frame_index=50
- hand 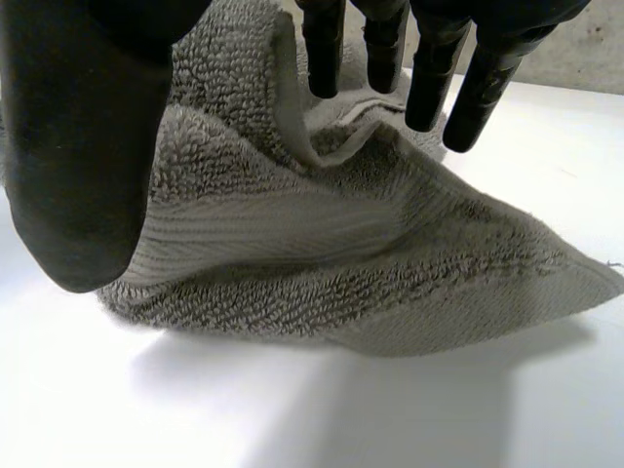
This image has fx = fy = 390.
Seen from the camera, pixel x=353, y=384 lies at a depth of 130 mm.
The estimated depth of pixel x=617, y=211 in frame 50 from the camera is 233 mm.
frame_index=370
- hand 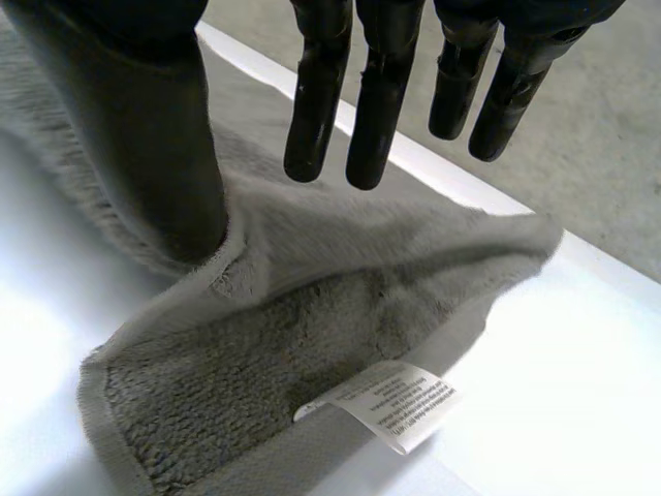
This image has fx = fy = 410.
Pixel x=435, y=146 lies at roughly 653 mm from the camera.
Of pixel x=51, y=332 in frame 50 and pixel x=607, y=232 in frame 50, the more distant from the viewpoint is pixel x=607, y=232 in frame 50.
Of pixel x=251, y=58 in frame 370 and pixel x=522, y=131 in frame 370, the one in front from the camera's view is pixel x=522, y=131 in frame 370.
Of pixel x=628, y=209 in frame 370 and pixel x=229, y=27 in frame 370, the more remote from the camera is pixel x=229, y=27 in frame 370.
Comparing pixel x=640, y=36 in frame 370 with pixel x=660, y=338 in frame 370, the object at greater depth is pixel x=640, y=36 in frame 370.
